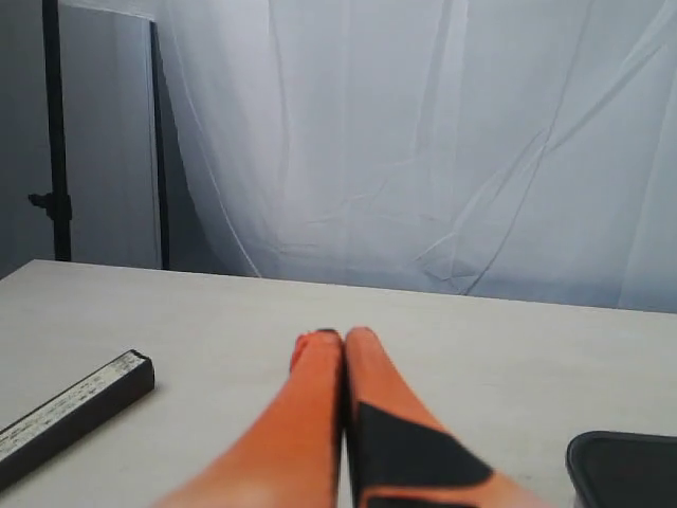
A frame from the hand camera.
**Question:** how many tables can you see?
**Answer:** just one

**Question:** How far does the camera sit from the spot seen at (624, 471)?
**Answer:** Measured from the camera, the spot seen at (624, 471) is 0.341 m away.

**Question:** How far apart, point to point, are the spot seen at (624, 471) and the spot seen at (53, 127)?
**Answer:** The distance of the spot seen at (624, 471) from the spot seen at (53, 127) is about 0.726 m.

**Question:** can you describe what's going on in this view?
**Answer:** an orange and black gripper reaches out over a pale tabletop. there's a long dark object with a light speckled top on the left and part of a dark rounded item on the right. a pale, wrinkled sheet hangs behind the table, with dark poles off to the left.

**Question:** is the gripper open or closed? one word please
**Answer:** closed

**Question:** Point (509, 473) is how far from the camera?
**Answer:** The depth of point (509, 473) is 0.401 m.

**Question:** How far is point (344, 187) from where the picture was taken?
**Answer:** From the lens, point (344, 187) is about 0.697 m away.

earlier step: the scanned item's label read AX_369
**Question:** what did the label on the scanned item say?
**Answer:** AX_369

